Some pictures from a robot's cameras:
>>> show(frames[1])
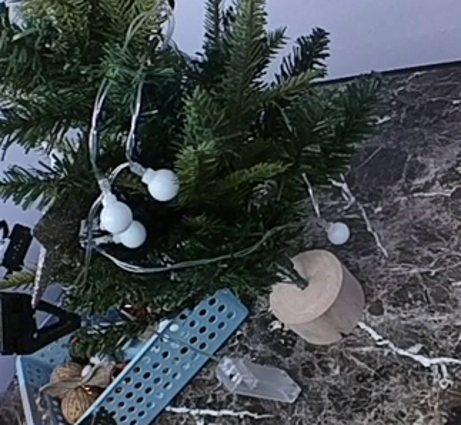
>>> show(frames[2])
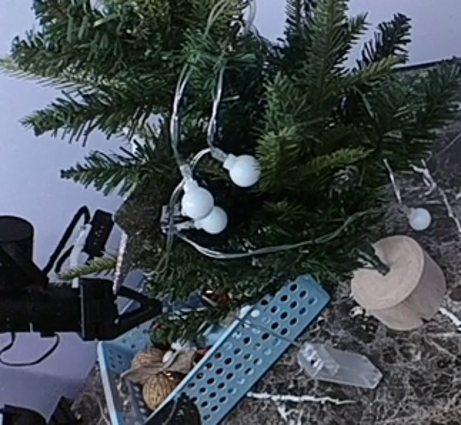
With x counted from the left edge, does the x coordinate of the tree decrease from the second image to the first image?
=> yes
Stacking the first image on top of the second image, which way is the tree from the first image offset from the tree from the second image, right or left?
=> left
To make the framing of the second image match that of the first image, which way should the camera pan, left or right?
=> right
